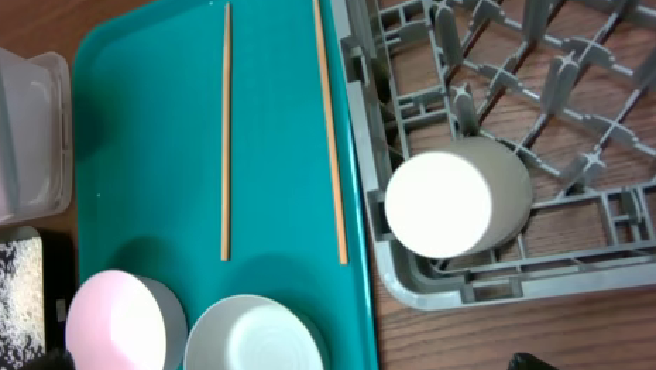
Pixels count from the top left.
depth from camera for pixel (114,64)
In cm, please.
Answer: 48
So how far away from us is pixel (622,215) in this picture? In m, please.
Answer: 0.30
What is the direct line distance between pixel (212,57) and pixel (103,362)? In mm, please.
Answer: 307
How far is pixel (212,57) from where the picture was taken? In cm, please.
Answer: 44
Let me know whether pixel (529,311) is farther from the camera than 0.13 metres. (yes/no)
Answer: Yes.
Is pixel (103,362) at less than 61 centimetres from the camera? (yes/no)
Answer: Yes.
